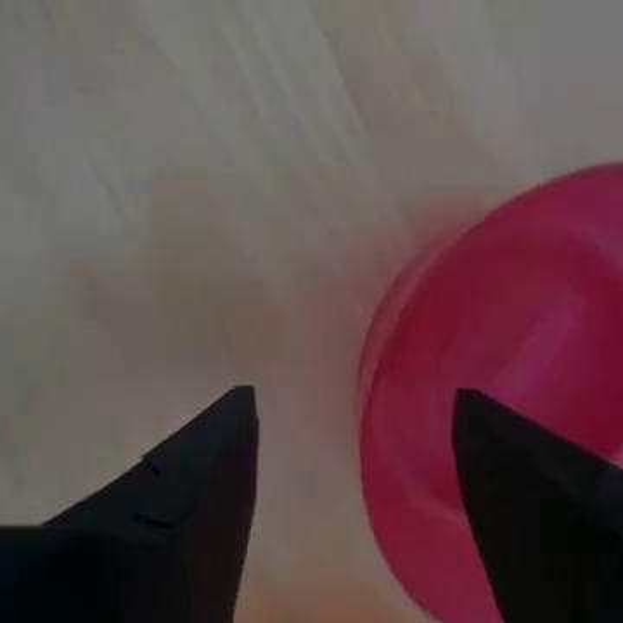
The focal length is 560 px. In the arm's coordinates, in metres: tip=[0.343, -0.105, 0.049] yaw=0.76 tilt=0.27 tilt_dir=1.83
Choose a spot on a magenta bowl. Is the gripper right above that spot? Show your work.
Magenta bowl: pixel (587, 381)
Spot straight below the gripper: (307, 356)
Error right in the image ≈ 0.088 m
Error up in the image ≈ -0.009 m
Image right, in the arm's axes = (cos(yaw), sin(yaw)) = (cos(0.76), sin(0.76)) = (0.725, 0.689)
Image up, in the arm's axes = (-sin(yaw), cos(yaw)) = (-0.689, 0.725)
Move = error right · image right + error up · image up = 0.088 · (0.725, 0.689) + (-0.009) · (-0.689, 0.725) = (0.070, 0.054) m
New position = tip + move = (0.343, -0.105) + (0.070, 0.054) = (0.413, -0.051) m
Length of the move = √(0.070² + 0.054²) = 0.088 m
Lined up (within 0.02 m)? 0.088 ≥ 0.02, so no
